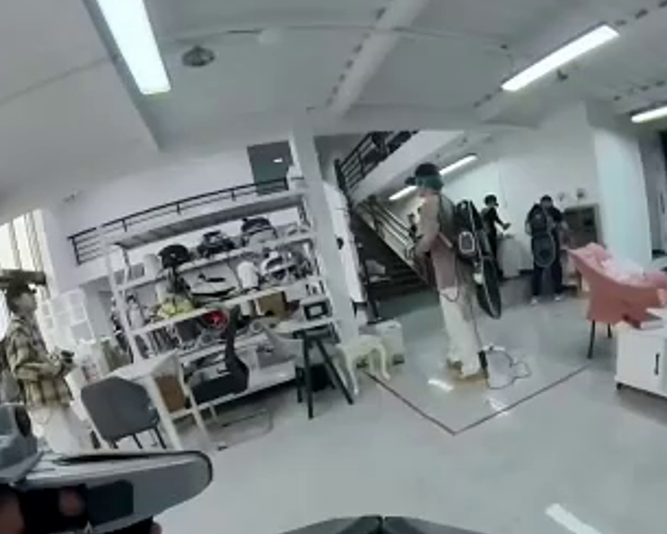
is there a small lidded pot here No
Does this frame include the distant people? Yes
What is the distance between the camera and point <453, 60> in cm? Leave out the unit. 312
